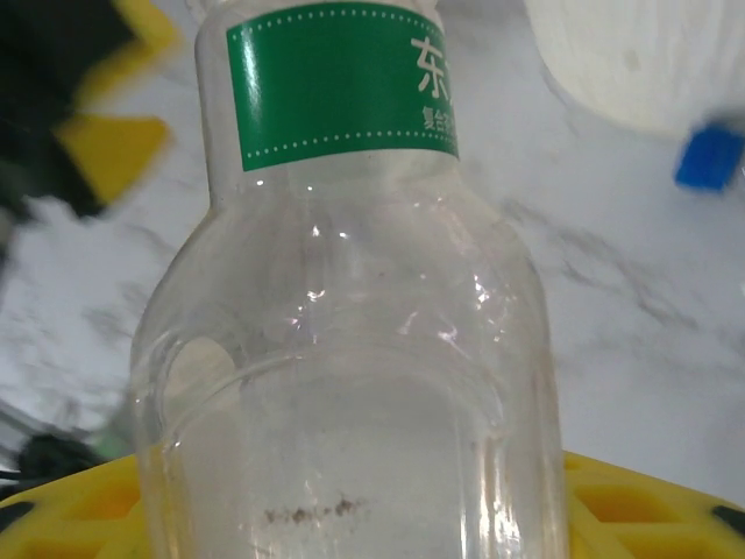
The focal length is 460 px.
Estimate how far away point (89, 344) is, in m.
0.441
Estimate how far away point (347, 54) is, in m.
0.072
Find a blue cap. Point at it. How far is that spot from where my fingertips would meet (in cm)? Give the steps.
Where the fingertips would meet: pixel (375, 460), depth ≈ 9.3 cm
Blue cap: pixel (712, 156), depth ≈ 21.5 cm
Ahead = object depth - fingertip depth = 21.5 - 9.3 = 12.2 cm
Right of the fingertips ≈ 16.1 cm
Down from the fingertips ≈ -9.6 cm
Total distance = sqrt(ahead^2 + right^2 + down^2) = sqrt(12.2^2 + 16.1^2 + (-9.6)^2) = 22.4 cm
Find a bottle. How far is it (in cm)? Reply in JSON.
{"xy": [345, 390], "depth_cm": 6.6}
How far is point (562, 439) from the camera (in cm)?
25.4
